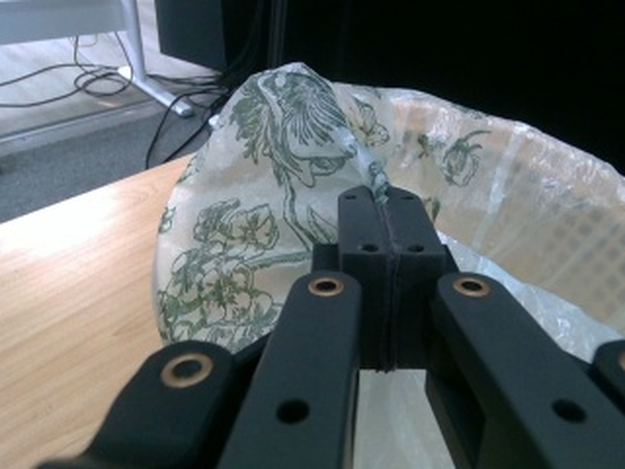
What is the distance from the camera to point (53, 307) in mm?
431

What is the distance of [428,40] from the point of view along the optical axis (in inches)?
52.02

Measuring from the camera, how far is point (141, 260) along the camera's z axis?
488 millimetres

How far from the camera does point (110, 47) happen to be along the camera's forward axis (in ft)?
7.274

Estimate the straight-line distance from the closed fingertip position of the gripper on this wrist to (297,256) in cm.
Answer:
4.3

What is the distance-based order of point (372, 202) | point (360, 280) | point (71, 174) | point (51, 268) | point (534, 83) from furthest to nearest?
point (71, 174) → point (534, 83) → point (51, 268) → point (372, 202) → point (360, 280)

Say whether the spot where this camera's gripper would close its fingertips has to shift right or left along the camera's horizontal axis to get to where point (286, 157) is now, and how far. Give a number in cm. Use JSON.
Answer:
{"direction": "left", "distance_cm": 2.4}

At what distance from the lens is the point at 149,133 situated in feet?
5.875

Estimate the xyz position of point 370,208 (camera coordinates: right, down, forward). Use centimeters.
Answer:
(1.5, -0.7, 11.1)

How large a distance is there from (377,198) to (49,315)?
0.413m

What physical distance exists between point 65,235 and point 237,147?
1.366ft

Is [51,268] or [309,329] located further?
[51,268]

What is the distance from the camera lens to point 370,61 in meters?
1.527

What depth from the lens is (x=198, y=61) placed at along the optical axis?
1955mm

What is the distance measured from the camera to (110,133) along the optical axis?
1754 mm

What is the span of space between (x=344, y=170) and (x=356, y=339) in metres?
0.091

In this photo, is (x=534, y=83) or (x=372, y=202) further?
(x=534, y=83)

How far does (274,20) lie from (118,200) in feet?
3.900

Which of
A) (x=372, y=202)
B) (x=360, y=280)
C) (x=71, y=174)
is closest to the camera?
(x=360, y=280)

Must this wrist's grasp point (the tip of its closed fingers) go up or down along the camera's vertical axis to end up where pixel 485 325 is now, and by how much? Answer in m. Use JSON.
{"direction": "down", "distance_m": 0.019}

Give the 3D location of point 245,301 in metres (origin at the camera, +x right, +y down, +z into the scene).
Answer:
(-0.023, 0.023, 0.147)

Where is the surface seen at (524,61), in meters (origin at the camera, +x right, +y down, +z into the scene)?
(0.567, -0.463, 1.084)

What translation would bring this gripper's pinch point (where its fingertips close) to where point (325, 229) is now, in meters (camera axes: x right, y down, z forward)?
(-0.010, 0.003, 0.036)

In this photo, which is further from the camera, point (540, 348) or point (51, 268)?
point (51, 268)

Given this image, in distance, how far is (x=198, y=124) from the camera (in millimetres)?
1889

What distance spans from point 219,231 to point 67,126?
1.857 metres

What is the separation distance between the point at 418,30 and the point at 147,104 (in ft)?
3.988
